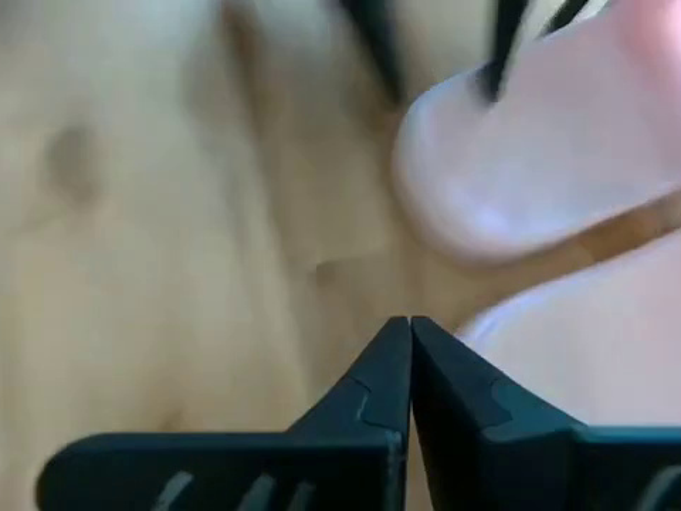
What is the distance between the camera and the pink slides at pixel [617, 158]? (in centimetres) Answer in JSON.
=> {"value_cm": 19.5}
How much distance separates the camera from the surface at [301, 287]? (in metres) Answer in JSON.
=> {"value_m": 0.172}
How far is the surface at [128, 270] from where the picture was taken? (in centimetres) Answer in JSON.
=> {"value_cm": 16.5}
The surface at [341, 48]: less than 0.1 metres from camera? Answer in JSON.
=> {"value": false}
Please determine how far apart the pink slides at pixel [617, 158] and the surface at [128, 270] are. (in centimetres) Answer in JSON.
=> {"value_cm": 20.4}
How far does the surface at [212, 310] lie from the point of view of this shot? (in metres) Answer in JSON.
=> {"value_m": 0.165}
